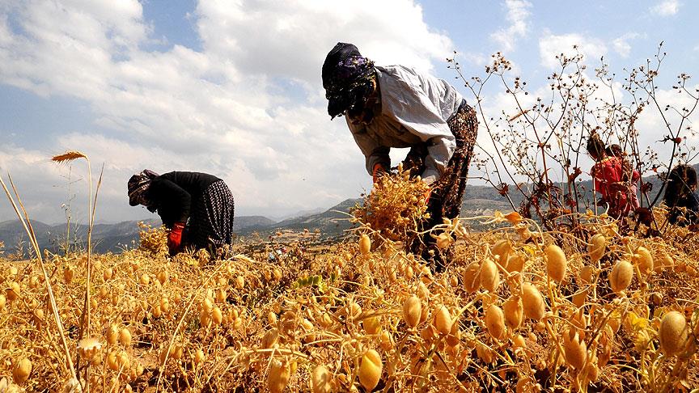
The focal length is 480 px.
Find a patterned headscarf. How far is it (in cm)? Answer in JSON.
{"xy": [346, 78], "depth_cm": 186.7}
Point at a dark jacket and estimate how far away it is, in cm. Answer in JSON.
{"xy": [177, 194], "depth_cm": 333.0}
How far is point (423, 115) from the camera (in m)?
1.941
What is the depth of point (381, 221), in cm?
159.0
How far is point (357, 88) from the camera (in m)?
1.874
